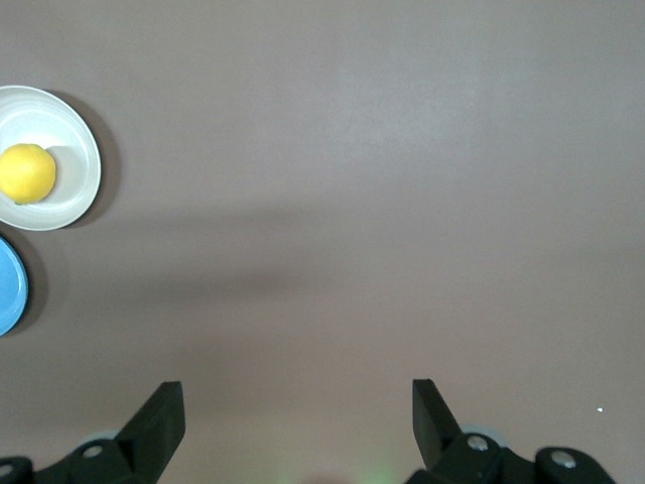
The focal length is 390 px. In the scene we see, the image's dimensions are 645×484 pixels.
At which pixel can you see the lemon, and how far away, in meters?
(26, 172), 0.510 meters

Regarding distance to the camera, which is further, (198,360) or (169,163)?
(198,360)

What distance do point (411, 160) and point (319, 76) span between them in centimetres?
17.5

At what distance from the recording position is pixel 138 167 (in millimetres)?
566

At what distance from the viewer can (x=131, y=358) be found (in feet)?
2.050

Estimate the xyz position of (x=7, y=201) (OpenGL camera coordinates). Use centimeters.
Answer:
(-46.2, 6.2, -56.2)

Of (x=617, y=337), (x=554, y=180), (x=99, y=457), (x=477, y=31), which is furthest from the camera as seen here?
(x=617, y=337)

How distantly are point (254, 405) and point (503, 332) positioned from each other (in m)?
0.420

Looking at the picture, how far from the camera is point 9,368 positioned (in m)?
0.628

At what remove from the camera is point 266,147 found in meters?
0.559

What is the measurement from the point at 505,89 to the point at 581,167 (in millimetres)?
162

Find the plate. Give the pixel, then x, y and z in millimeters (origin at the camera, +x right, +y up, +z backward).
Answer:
(71,197), at (-371, 68, -564)

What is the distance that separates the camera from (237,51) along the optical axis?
20.99 inches

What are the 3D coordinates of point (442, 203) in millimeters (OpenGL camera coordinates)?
(174, 60, -575)

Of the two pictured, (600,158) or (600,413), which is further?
(600,413)

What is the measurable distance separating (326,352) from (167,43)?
0.506 metres

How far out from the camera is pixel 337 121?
1.810 ft

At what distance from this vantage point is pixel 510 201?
1.881 ft

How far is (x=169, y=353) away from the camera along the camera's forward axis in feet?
2.045
